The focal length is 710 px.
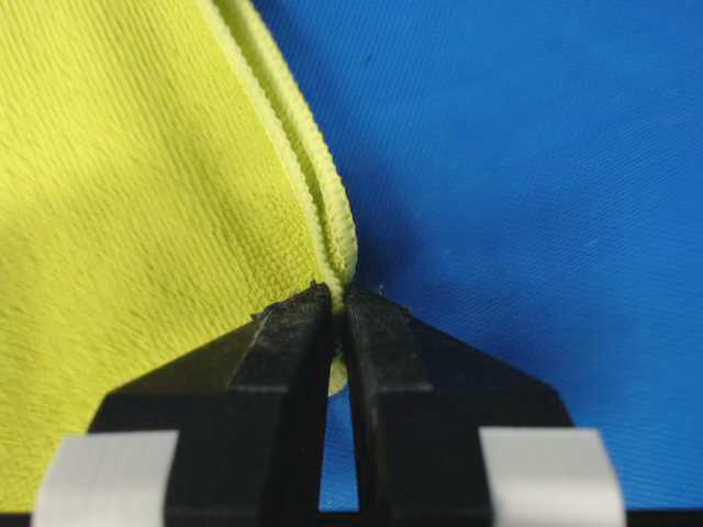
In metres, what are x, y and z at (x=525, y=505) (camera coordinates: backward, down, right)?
(-0.077, 0.025, 0.019)

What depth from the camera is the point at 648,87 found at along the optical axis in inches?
7.05

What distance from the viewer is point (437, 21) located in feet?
0.598

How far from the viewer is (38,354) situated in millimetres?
175

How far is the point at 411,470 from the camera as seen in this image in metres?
0.077

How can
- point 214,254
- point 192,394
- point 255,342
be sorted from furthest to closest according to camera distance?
point 214,254
point 255,342
point 192,394

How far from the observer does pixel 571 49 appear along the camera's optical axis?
0.180 meters

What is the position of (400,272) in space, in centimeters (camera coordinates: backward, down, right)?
(-17.7, 0.0, 1.3)

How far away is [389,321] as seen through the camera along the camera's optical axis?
121 millimetres

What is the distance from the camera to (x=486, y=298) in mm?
177

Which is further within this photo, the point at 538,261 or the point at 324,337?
the point at 538,261

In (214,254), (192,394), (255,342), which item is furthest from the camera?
(214,254)

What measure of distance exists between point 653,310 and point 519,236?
0.123ft

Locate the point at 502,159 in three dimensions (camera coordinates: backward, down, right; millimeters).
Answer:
(-180, -29, 39)

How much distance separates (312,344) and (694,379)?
0.114 metres

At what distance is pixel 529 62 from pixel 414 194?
4.5 centimetres

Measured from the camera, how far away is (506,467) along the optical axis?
77 mm

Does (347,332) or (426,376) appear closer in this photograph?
(426,376)

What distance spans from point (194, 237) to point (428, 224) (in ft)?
0.190

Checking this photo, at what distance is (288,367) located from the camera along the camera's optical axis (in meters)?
0.097

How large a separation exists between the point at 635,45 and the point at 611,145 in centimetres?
2.6

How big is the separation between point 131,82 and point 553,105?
10.5cm
